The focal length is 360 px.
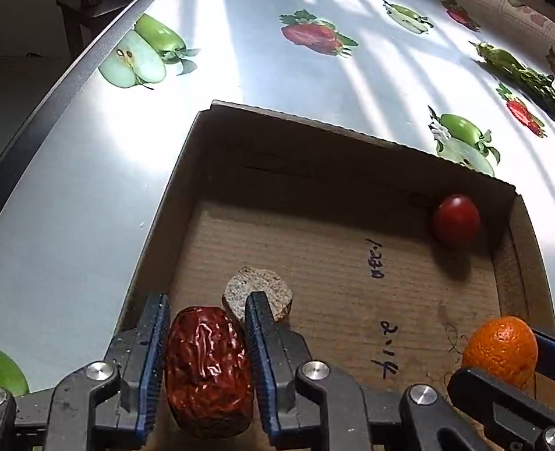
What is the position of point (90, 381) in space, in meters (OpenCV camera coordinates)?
(-0.041, 0.037, 0.068)

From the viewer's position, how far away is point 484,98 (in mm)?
325

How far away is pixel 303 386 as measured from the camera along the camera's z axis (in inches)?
3.05

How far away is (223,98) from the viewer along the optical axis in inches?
8.98

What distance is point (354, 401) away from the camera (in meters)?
0.071

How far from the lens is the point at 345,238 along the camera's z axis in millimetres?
186

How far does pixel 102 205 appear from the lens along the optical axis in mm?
157

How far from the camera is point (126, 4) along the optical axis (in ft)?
2.602

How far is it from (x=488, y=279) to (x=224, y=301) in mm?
167

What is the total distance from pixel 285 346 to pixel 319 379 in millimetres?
17

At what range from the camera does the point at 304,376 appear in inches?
3.11

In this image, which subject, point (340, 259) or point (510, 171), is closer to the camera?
point (340, 259)

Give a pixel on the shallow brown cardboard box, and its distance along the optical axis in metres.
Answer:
(331, 258), 0.177 metres

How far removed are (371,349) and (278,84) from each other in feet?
0.620

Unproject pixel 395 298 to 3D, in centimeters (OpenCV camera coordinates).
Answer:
(6.1, 3.7, 17.3)

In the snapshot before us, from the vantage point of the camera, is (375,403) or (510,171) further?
(510,171)

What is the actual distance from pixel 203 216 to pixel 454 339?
0.149 m

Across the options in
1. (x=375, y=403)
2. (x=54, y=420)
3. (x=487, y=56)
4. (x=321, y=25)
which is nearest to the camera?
(x=54, y=420)
